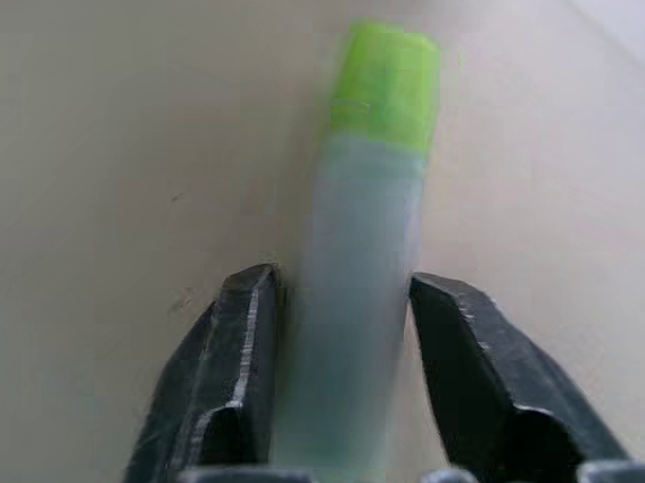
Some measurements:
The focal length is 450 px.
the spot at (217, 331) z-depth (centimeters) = 6.9
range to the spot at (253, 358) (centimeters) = 6.6
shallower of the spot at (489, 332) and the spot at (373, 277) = spot at (489, 332)
